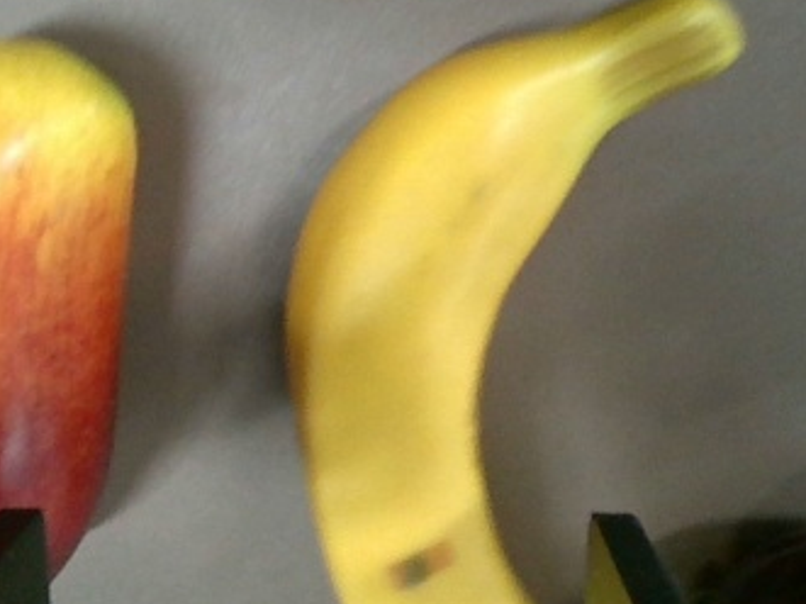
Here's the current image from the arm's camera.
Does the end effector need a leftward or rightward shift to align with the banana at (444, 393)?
right

